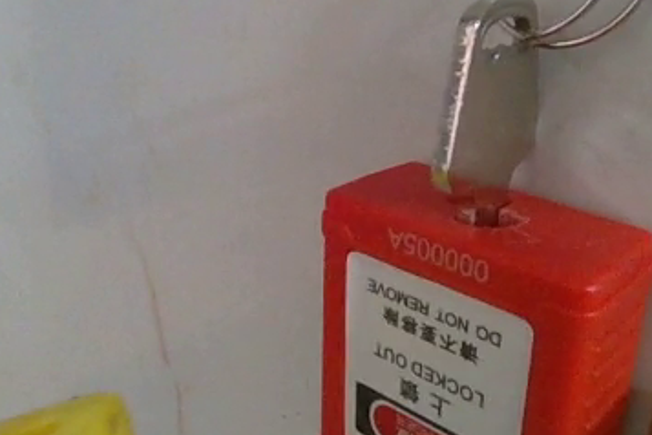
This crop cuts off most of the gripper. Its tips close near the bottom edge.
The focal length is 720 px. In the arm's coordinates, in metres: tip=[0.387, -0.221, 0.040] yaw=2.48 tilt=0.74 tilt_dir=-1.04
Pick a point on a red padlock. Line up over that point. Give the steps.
Red padlock: at (483, 375)
Spot straight below the gripper: (397, 430)
Gap right in the image ≈ 0.013 m
Gap up in the image ≈ 0.013 m
Image right, in the arm's axes = (cos(yaw), sin(yaw)) = (cos(2.48), sin(2.48)) = (-0.789, 0.614)
Image up, in the arm's axes = (-sin(yaw), cos(yaw)) = (-0.614, -0.789)
Move = gap right × image right + gap up × image up = 0.013 × (-0.789, 0.614) + 0.013 × (-0.614, -0.789) = (-0.018, -0.002) m
Target = tip + move = (0.387, -0.221) + (-0.018, -0.002) = (0.369, -0.223) m
Length of the move = √((-0.018)² + (-0.002)²) = 0.018 m
Lined up to begin with (within 0.02 m)? 0.018 < 0.02, so yes
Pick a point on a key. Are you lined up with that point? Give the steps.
Key: at (490, 103)
Spot straight below the gripper: (397, 430)
Gap right in the image ≈ 0.008 m
Gap up in the image ≈ 0.043 m
Image right, in the arm's axes = (cos(yaw), sin(yaw)) = (cos(2.48), sin(2.48)) = (-0.789, 0.614)
Image up, in the arm's axes = (-sin(yaw), cos(yaw)) = (-0.614, -0.789)
Move = gap right × image right + gap up × image up = 0.008 × (-0.789, 0.614) + 0.043 × (-0.614, -0.789) = (-0.033, -0.029) m
Target = tip + move = (0.387, -0.221) + (-0.033, -0.029) = (0.354, -0.250) m
Length of the move = √((-0.033)² + (-0.029)²) = 0.044 m
Lined up (within 0.02 m)? 0.044 ≥ 0.02, so no
